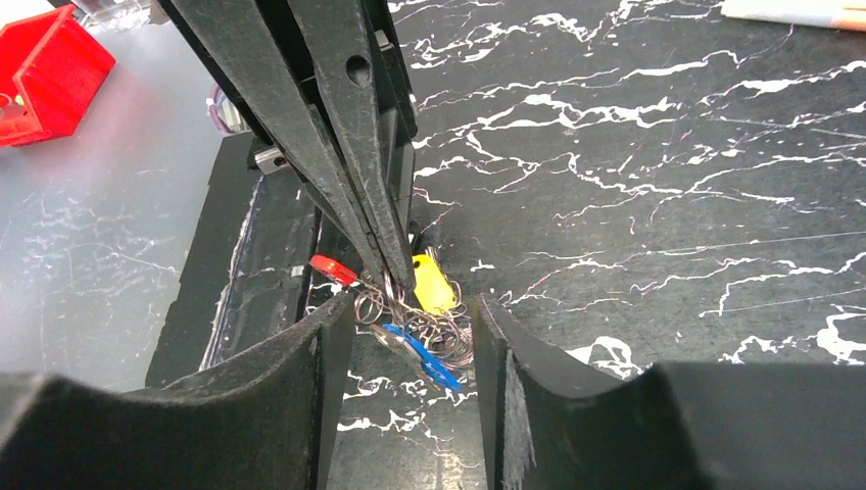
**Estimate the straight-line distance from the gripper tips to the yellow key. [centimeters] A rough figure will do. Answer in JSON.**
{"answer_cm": 14}

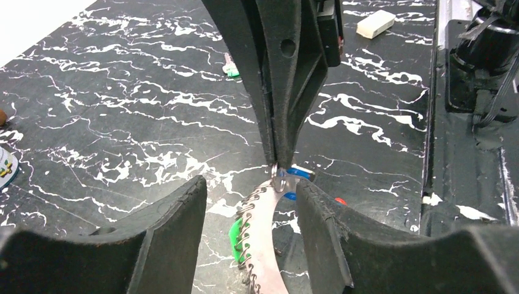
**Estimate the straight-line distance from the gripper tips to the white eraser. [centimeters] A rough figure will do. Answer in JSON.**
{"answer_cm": 40}

